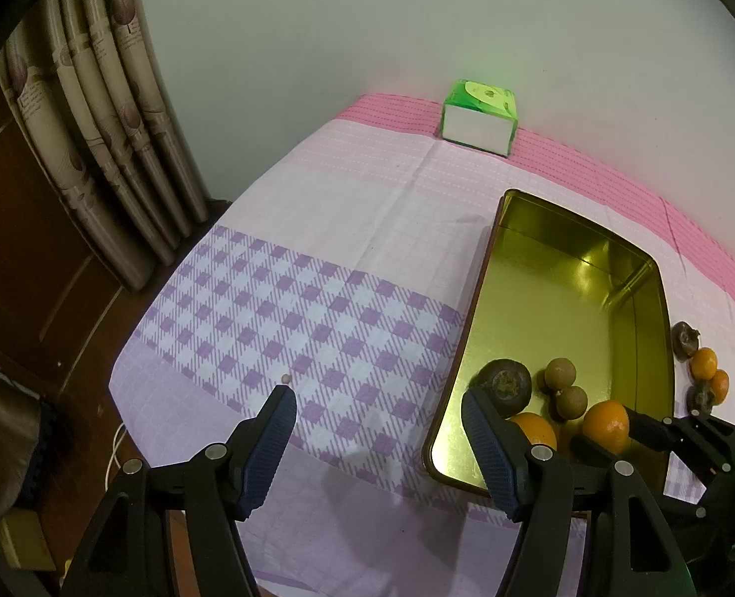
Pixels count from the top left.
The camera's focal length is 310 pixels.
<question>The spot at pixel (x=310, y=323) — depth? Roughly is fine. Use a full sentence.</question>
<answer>The spot at pixel (x=310, y=323) has a depth from the camera of 9 inches.</answer>
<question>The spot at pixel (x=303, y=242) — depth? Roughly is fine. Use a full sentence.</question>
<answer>The spot at pixel (x=303, y=242) has a depth from the camera of 10 inches.</answer>
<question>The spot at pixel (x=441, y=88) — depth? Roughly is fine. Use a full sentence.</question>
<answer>The spot at pixel (x=441, y=88) has a depth from the camera of 16 inches.</answer>
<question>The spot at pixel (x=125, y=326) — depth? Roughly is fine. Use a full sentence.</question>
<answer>The spot at pixel (x=125, y=326) has a depth from the camera of 32 inches.</answer>
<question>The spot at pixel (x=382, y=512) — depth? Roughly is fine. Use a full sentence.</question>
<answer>The spot at pixel (x=382, y=512) has a depth from the camera of 6 inches.</answer>
